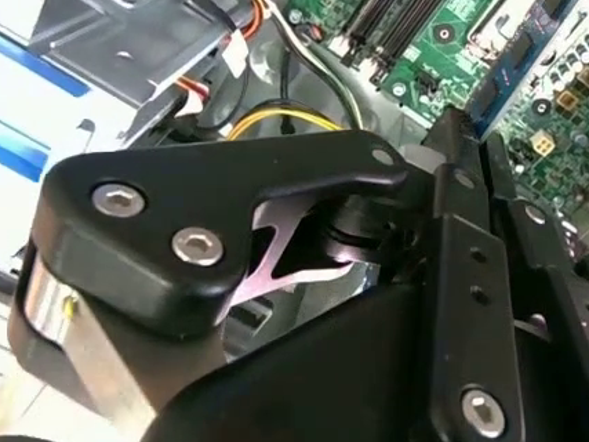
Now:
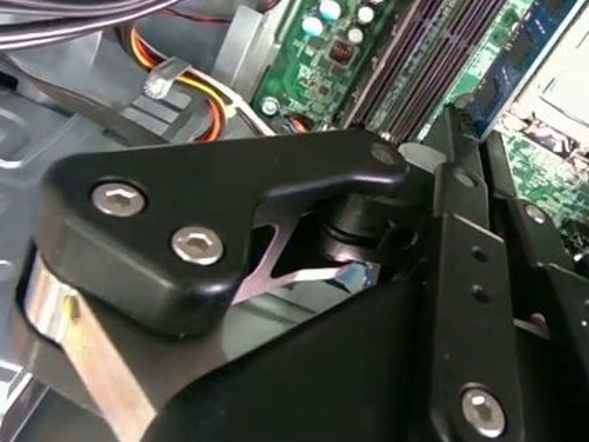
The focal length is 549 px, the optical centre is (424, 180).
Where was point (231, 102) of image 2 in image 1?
[268, 7]
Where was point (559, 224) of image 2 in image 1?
[507, 141]
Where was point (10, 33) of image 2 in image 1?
out of view
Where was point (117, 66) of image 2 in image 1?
out of view
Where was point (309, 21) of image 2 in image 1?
out of view
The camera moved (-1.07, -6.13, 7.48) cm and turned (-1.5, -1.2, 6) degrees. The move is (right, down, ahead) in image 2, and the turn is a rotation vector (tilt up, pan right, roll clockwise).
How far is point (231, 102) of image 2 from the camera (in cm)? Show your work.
Same point in image 1: (268, 7)
Lens distortion: small
Without the rotation = (268, 7) rotated by (1.5, 1.2, -6) degrees = (261, 9)
Shift in y = 9 - 102 = -93 px
Pixels from centre = 9 - 180 = -171 px
Depth = (focal length * move down - pixels from centre * move ahead) / shift = (549 * (-6.13) - (-171) * 7.48) / (-93) = (-3365.37 - (-1279.08)) / (-93) = -2086.29 / (-93) = 22.4 cm
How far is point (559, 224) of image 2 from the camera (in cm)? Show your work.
Same point in image 1: (507, 141)
Lens distortion: small
Without the rotation = (507, 141) rotated by (1.5, 1.2, -6) degrees = (514, 117)
Shift in y = 117 - 224 = -107 px
Pixels from centre = 117 - 180 = -63 px
Depth = (focal length * move down - pixels from centre * move ahead) / shift = (549 * (-6.13) - (-63) * 7.48) / (-107) = (-3365.37 - (-471.24)) / (-107) = -2894.13 / (-107) = 27.0 cm
